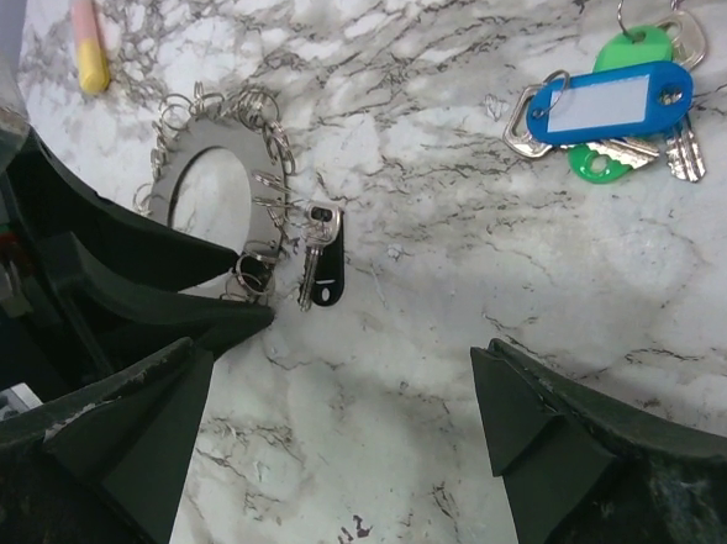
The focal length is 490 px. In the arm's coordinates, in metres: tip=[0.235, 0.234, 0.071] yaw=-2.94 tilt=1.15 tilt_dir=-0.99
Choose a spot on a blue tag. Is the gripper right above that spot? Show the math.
Blue tag: pixel (633, 100)
Going straight down, the gripper lands at: (435, 352)
Error right in the picture ≈ 0.079 m
Error up in the picture ≈ 0.074 m
Picture right, in the arm's axes = (cos(yaw), sin(yaw)) = (cos(-2.94), sin(-2.94)) = (-0.980, -0.200)
Picture up, in the arm's axes = (-sin(yaw), cos(yaw)) = (0.200, -0.980)
Move = error right * picture right + error up * picture up = 0.079 * (-0.980, -0.200) + 0.074 * (0.200, -0.980) = (-0.063, -0.088) m
Goal = tip + move = (0.235, 0.234) + (-0.063, -0.088) = (0.172, 0.146) m
Length of the move = sqrt((-0.063)^2 + (-0.088)^2) = 0.108 m
Lined up (within 0.02 m)? 0.108 >= 0.02, so no
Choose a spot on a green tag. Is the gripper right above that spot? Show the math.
Green tag: pixel (653, 45)
Going straight down, the gripper lands at: (435, 352)
Error right in the picture ≈ 0.086 m
Error up in the picture ≈ 0.091 m
Picture right, in the arm's axes = (cos(yaw), sin(yaw)) = (cos(-2.94), sin(-2.94)) = (-0.980, -0.200)
Picture up, in the arm's axes = (-sin(yaw), cos(yaw)) = (0.200, -0.980)
Move = error right * picture right + error up * picture up = 0.086 * (-0.980, -0.200) + 0.091 * (0.200, -0.980) = (-0.066, -0.106) m
Goal = tip + move = (0.235, 0.234) + (-0.066, -0.106) = (0.169, 0.128) m
Length of the move = sqrt((-0.066)^2 + (-0.106)^2) = 0.125 m
Lined up (within 0.02 m)? 0.125 >= 0.02, so no
